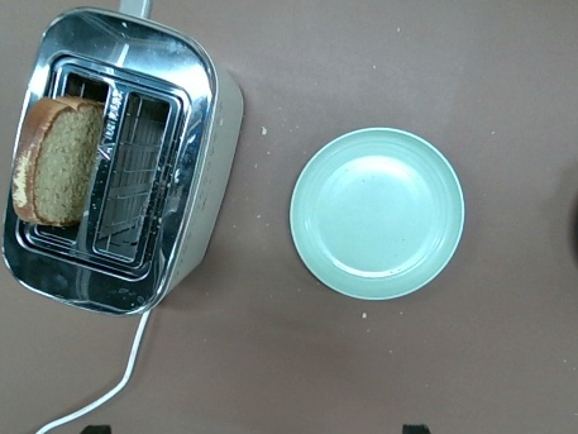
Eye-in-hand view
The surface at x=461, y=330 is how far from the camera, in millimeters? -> 599 millimeters.
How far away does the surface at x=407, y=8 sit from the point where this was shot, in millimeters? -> 558 millimeters.
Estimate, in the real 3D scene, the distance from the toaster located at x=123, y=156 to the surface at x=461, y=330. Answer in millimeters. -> 441 millimeters.
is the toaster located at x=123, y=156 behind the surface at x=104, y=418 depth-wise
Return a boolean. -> False
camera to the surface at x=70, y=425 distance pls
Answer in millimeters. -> 636 millimeters.
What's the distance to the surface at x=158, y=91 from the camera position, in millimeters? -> 397 millimeters.
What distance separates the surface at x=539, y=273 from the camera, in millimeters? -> 587 millimeters.
